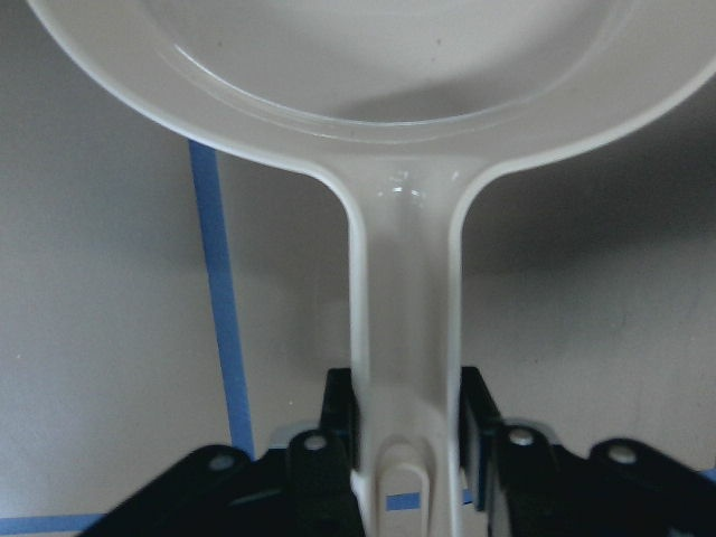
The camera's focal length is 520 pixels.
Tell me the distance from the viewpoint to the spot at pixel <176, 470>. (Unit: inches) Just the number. 3.9
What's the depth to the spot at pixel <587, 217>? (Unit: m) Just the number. 0.221
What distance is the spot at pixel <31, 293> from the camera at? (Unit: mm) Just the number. 217
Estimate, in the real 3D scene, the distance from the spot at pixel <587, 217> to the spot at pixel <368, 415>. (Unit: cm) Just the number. 13.3
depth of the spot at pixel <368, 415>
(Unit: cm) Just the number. 15.0
